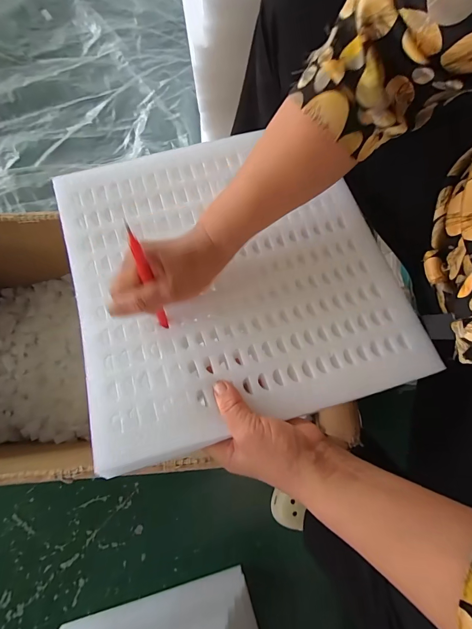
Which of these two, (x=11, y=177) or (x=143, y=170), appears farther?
(x=11, y=177)

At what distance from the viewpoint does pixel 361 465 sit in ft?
0.919

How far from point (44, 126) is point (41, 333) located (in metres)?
0.570

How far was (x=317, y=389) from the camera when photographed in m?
0.316

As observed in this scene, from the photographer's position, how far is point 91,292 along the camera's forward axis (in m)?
0.364

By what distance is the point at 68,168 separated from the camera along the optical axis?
0.801 metres

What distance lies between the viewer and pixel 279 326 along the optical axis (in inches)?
13.57

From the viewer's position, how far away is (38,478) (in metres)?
0.356

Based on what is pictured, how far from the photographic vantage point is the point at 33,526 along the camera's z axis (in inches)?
25.25

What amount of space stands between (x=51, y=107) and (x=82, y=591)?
1.069m

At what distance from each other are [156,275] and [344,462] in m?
0.225

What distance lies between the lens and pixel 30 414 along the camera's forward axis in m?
0.559

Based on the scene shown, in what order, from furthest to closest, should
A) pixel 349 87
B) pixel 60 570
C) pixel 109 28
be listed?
1. pixel 109 28
2. pixel 60 570
3. pixel 349 87

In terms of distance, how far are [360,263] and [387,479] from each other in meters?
0.216

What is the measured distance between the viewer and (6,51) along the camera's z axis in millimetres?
865

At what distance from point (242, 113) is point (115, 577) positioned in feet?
2.751

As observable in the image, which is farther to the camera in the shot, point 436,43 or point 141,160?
point 141,160

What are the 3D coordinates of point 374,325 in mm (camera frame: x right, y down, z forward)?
(143, 12, 344)

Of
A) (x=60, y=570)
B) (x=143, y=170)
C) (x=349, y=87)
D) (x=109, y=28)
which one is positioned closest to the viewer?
(x=349, y=87)

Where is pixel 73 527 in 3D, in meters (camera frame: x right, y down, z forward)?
(-0.312, 0.408, 0.641)

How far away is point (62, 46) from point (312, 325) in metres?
1.053

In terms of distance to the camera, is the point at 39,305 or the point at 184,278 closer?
the point at 184,278

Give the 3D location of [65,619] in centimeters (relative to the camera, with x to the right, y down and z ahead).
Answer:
(-30.6, 54.9, 60.1)
